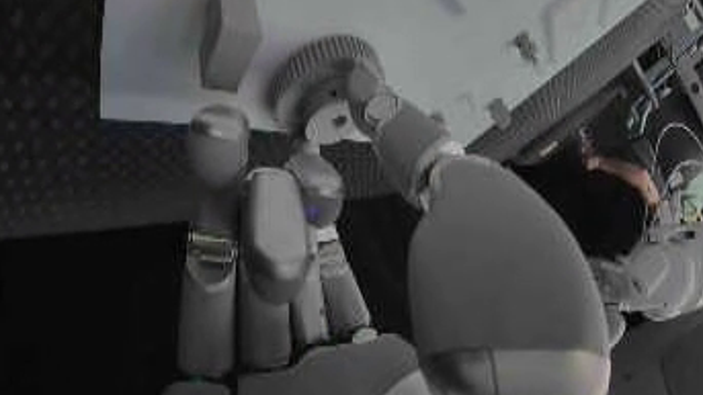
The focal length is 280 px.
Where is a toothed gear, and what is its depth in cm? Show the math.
Position in the image: (314, 76)
Endpoints: (274, 107), (367, 43)
Apparent size = sqrt((367 - 274)^2 + (107 - 43)^2) = 113 px
Real size: about 5.0 cm
Distance from the camera = focal length * real size / apparent size = 280 * 5.0 / 113 = 12.4 cm
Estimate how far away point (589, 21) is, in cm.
20.1
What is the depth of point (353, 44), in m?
0.123
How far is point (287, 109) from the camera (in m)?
0.125
